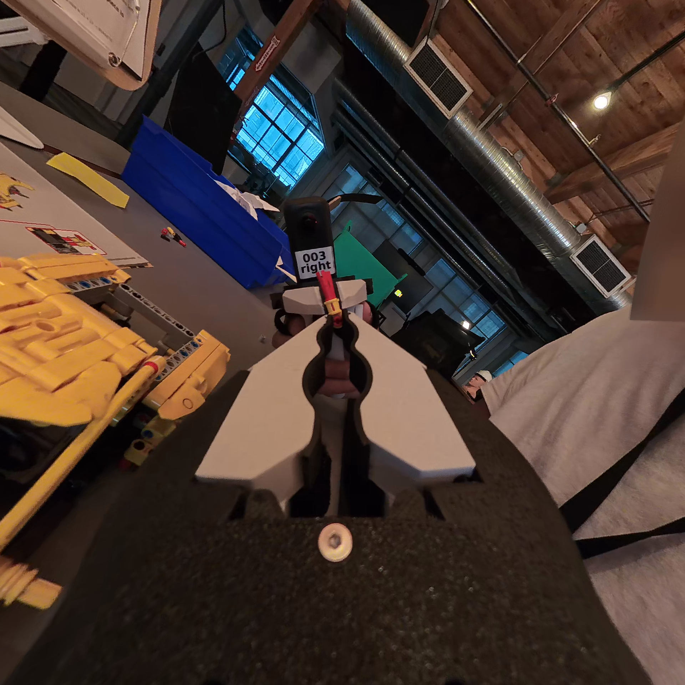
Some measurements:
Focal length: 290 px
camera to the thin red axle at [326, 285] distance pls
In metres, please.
0.151 m.
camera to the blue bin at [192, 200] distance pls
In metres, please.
0.463 m.
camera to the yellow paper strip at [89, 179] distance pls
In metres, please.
0.370 m.
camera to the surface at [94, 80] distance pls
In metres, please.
3.326 m.
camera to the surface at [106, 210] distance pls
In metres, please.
0.351 m.
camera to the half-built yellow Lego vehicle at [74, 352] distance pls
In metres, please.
0.101 m.
